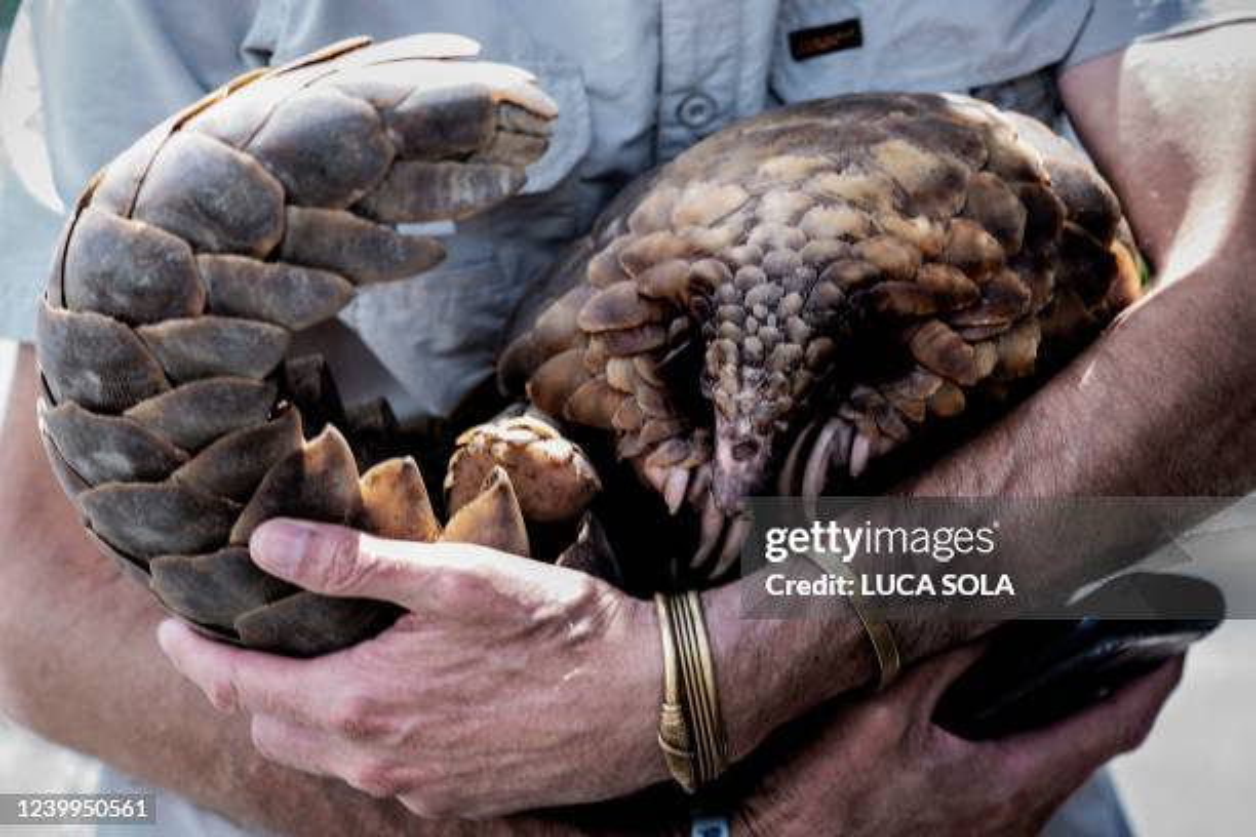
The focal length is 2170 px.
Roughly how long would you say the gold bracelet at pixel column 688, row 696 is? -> Best guess, 2.8 inches.
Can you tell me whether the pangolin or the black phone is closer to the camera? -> The nearer one is the pangolin.
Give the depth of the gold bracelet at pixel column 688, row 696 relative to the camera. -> Estimated at 30.9 inches.
